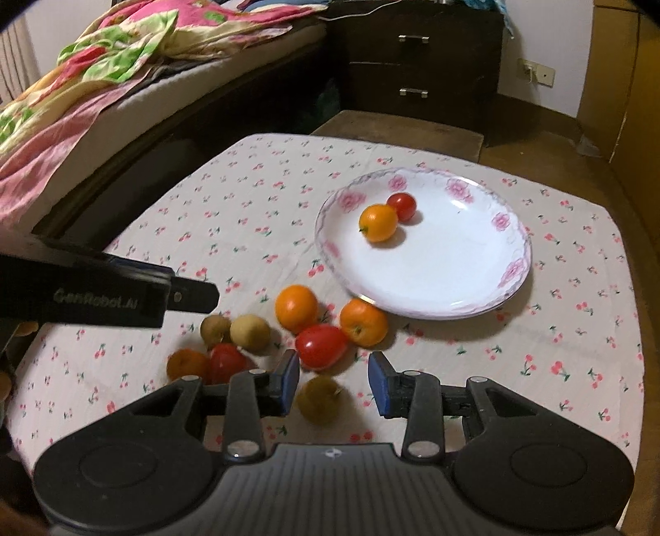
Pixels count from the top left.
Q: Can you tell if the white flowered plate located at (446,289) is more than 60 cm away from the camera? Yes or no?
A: No.
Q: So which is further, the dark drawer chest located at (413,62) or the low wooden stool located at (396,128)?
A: dark drawer chest
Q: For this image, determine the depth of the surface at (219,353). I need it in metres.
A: 0.198
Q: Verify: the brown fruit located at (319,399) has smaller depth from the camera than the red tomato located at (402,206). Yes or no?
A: Yes.
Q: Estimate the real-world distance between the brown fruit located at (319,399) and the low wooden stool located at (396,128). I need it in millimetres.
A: 459
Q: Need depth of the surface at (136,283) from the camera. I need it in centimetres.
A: 9.6
